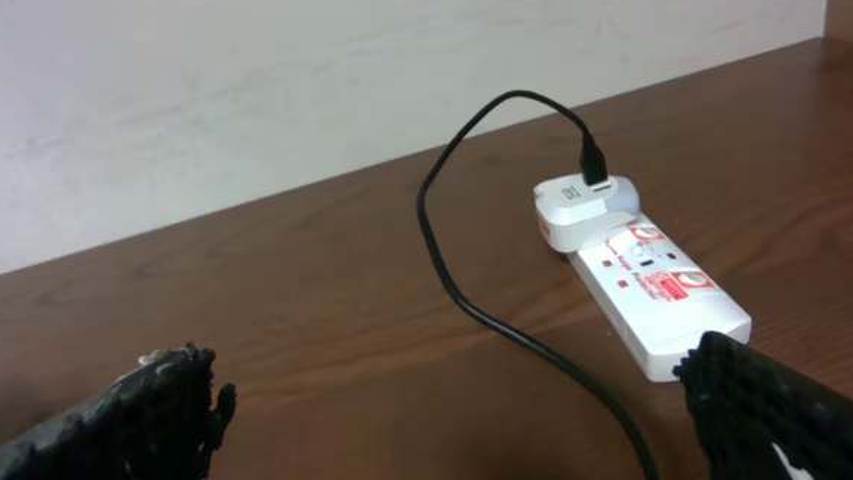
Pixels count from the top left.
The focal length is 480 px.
How far left or right of the fingertips is the white plug @ 584,212?
Answer:
10.1 cm right
How far must the end effector move forward until its tips are level with the white plug @ 584,212?
Answer:
23.2 cm
